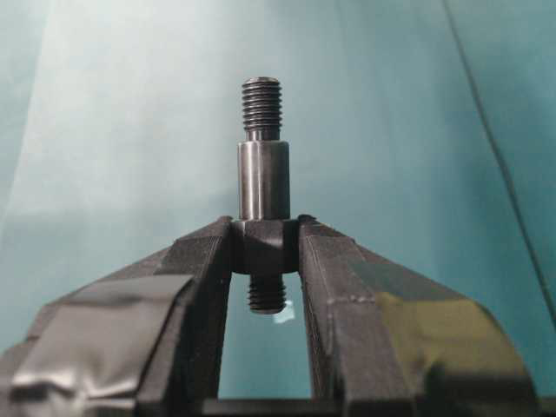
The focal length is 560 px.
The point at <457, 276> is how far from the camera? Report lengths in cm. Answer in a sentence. The range from the camera to the point at <457, 276> is 33.4 cm.
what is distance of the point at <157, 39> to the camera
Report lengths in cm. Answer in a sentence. Seen from the camera, the point at <157, 39> lies at a depth of 46.2 cm.
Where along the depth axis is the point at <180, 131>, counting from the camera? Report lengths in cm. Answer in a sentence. Relative to the camera, the point at <180, 131> sits at a depth of 40.9 cm.
